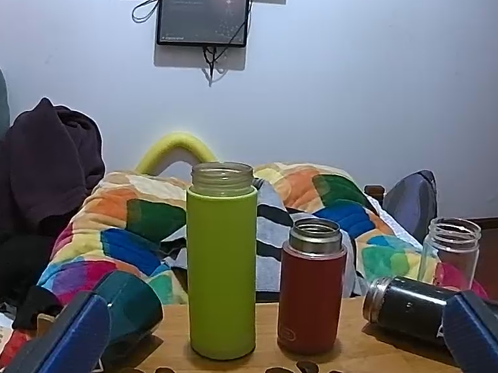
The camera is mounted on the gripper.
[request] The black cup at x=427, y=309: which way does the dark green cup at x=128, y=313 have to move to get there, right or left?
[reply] Right.
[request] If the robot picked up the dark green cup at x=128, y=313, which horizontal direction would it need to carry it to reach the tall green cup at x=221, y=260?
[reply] Right.
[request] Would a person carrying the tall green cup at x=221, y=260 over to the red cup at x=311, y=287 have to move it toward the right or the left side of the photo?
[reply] Right.
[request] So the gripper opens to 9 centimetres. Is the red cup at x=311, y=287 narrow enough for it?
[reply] Yes.
